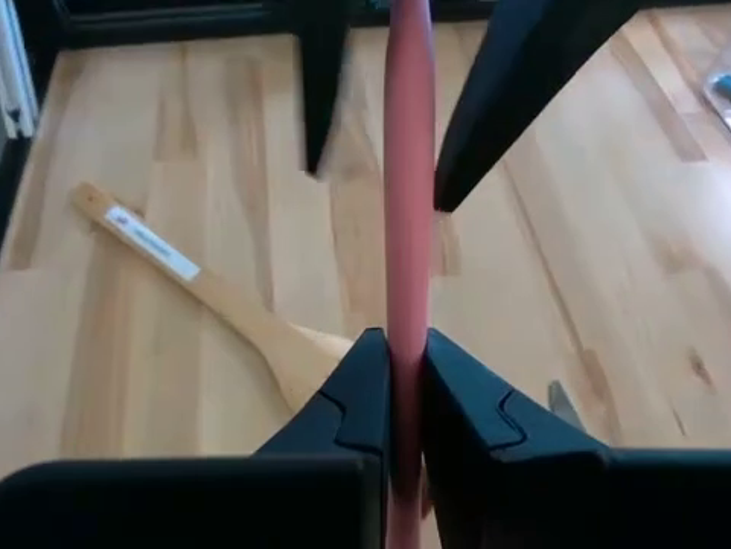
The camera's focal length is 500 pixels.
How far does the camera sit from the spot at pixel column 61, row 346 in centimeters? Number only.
30.5
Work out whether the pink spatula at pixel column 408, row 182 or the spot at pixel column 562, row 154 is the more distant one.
spot at pixel column 562, row 154
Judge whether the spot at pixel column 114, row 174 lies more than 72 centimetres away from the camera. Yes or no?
No.
